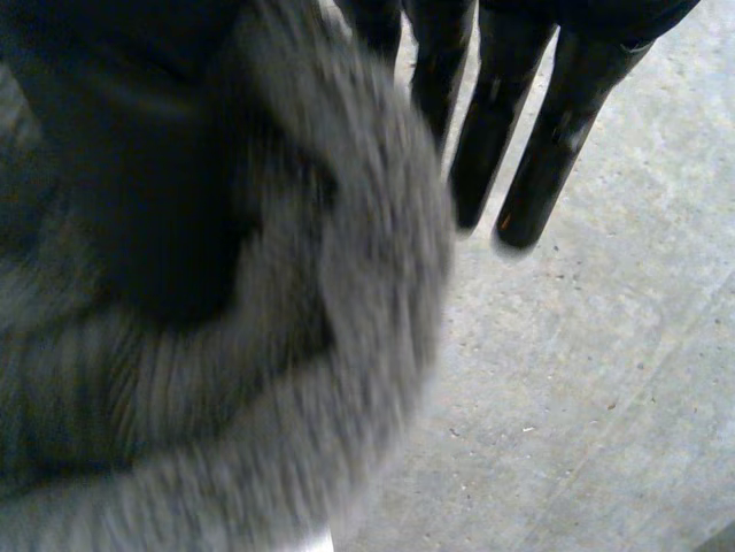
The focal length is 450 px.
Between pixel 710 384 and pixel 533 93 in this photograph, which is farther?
pixel 710 384

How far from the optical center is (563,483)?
2.263 feet

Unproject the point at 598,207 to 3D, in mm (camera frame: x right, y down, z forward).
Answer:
(288, -79, 551)

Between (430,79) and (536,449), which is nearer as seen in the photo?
(430,79)

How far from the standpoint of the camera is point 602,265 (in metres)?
0.578

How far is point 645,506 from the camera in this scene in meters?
0.740

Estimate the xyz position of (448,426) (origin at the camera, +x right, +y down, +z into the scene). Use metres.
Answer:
(0.115, 0.209, 0.614)

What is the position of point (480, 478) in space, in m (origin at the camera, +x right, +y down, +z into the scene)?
(0.171, 0.301, 0.656)

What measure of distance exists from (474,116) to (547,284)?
0.472 meters

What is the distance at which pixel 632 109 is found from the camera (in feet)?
1.705

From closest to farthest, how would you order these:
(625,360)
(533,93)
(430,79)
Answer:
1. (430,79)
2. (533,93)
3. (625,360)

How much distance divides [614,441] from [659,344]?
6.48 inches

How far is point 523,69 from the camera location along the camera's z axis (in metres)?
0.133

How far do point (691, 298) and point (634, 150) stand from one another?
0.786ft

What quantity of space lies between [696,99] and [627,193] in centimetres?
13.0

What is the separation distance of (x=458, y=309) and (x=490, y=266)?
66 millimetres

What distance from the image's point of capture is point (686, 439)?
707 millimetres

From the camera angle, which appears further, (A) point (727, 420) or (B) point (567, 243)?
(A) point (727, 420)

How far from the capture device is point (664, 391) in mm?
666

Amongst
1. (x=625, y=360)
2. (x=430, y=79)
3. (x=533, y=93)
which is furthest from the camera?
(x=625, y=360)

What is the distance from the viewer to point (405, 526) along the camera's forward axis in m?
0.661

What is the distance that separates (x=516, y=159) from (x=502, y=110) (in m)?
0.394

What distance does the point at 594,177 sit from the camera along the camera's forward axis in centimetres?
53.8
